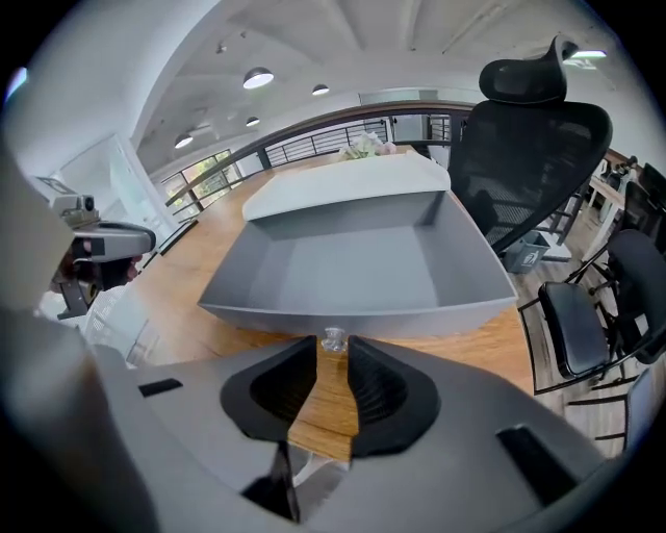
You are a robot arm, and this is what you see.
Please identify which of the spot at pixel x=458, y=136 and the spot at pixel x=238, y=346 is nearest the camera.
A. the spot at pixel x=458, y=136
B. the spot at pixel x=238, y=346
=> B
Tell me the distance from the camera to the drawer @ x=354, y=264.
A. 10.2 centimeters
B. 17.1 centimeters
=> B
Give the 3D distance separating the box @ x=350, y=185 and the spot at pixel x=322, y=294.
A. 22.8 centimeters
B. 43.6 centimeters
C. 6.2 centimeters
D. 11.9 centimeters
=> D
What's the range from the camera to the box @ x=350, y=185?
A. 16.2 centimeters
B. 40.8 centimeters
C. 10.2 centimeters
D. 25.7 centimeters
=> A
